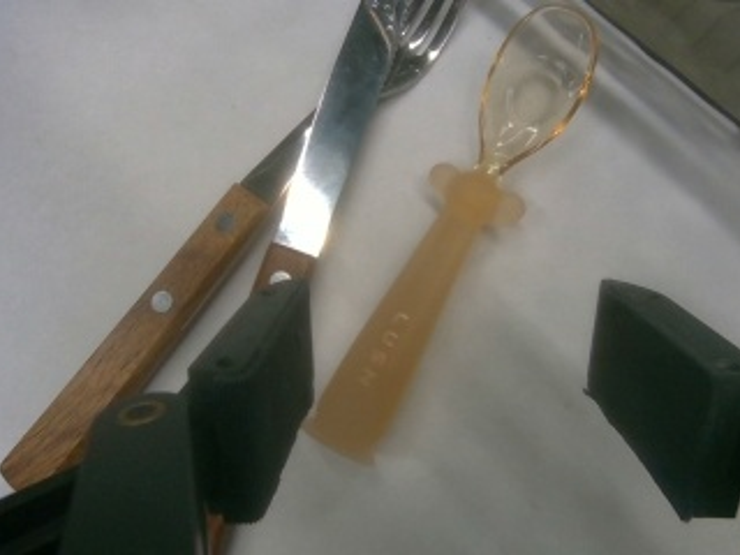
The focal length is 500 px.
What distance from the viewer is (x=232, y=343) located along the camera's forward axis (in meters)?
0.08

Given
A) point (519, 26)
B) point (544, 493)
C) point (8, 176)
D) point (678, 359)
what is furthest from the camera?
point (8, 176)

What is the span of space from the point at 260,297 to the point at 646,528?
0.11 m

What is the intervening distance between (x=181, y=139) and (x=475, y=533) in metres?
0.14

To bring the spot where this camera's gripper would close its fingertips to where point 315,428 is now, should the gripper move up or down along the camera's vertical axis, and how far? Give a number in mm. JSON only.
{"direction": "down", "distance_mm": 30}

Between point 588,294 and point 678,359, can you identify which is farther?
point 588,294

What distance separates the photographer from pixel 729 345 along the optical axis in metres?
0.07

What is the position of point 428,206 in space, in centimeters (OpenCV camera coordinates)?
(1.7, -2.0, 14.4)

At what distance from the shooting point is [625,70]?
142mm

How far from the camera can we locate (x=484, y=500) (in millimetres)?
125

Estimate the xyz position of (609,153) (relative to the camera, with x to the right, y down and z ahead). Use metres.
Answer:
(0.068, -0.035, 0.138)

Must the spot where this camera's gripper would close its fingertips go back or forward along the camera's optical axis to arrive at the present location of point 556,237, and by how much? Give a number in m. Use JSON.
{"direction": "forward", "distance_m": 0.024}

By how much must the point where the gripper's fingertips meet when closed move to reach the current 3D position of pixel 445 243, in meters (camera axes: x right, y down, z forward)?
(0.003, -0.015, 0.018)

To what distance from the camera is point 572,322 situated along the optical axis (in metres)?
0.13

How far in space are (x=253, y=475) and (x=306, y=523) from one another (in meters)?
0.07

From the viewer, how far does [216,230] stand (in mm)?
139

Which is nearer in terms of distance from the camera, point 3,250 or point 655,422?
point 655,422

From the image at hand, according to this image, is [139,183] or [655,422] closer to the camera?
[655,422]

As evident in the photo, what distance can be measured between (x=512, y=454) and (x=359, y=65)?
116 millimetres

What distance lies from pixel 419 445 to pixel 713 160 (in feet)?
0.37

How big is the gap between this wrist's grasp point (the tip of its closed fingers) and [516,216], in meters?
0.04

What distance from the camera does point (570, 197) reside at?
0.451 ft

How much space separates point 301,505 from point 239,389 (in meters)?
0.08

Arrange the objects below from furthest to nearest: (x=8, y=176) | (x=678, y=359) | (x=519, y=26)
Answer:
(x=8, y=176), (x=519, y=26), (x=678, y=359)

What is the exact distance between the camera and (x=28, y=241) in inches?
6.43

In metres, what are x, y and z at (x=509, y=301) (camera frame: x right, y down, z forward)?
(0.038, 0.007, 0.134)

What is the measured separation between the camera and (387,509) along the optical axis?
5.06 inches
